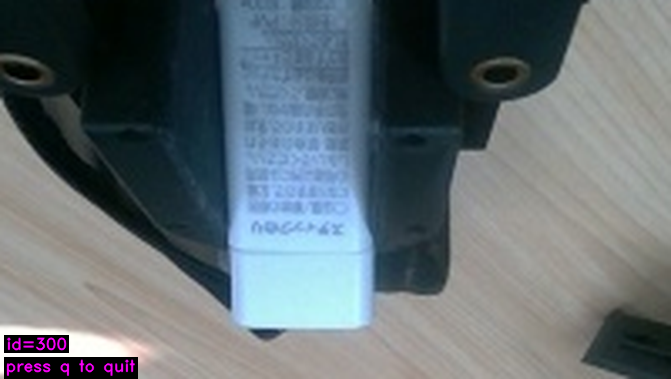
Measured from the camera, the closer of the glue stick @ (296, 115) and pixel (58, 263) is the glue stick @ (296, 115).
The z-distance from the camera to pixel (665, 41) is 223 mm.
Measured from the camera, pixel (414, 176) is 84 mm away.
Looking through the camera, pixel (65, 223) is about 276 mm away.
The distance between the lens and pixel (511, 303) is 292 mm.
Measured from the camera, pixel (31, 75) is 75 mm away.
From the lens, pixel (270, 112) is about 95 mm away.
